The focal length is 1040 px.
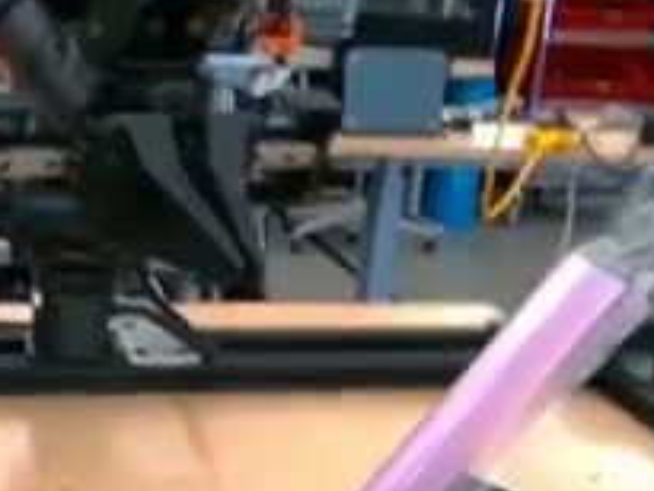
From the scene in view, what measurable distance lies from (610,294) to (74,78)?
0.345m

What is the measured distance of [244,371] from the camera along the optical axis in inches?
28.48

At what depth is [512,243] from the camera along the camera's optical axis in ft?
16.609

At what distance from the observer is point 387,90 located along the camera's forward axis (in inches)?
101.70

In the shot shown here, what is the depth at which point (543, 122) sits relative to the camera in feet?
9.651

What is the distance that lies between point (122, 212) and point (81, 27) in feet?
0.283

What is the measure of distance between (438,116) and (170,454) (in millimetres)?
2116

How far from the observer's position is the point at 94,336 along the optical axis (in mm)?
665

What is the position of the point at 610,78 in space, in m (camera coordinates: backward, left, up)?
(-5.352, -1.277, 0.768)

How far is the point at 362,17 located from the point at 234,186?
217.8cm

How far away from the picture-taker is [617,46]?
5332 mm

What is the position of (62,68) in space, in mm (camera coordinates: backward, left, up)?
(-429, 112, 75)

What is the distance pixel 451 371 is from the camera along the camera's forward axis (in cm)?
77.7

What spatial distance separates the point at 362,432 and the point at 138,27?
1.168 feet

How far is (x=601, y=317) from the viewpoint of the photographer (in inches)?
4.48

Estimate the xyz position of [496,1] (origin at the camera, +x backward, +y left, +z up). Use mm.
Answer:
(-5256, -744, 1130)

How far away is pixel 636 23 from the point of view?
17.829ft
